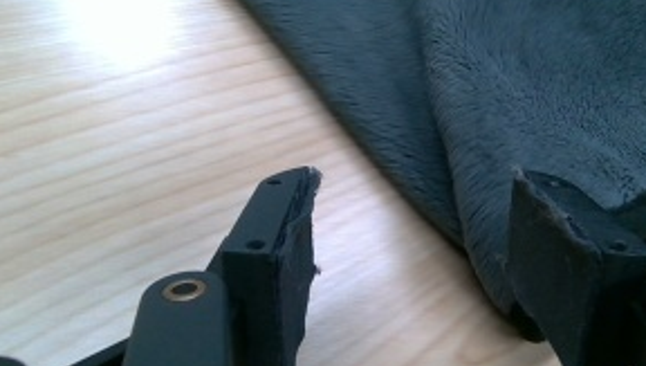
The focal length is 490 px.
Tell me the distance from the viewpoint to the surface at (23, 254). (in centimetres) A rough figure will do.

12 centimetres

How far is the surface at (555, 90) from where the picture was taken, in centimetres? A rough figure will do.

18 centimetres

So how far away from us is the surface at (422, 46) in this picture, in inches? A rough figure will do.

7 inches

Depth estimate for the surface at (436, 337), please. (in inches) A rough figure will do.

5 inches

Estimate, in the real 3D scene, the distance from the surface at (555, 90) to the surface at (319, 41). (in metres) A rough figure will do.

0.09 metres

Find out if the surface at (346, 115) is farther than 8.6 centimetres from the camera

Yes

